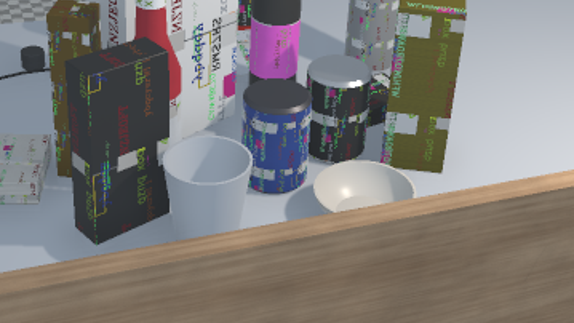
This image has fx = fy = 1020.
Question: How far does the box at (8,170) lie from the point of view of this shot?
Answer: 43.7 inches

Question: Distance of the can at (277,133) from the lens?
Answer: 42.9 inches

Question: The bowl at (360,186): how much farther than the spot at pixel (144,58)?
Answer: 6.3 inches

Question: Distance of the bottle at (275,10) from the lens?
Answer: 47.9 inches

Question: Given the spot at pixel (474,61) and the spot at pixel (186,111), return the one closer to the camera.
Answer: the spot at pixel (186,111)

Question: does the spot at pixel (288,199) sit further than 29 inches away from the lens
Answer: yes

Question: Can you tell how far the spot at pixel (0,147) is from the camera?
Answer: 45.0 inches

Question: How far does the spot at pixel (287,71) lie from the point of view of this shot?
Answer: 50.0 inches

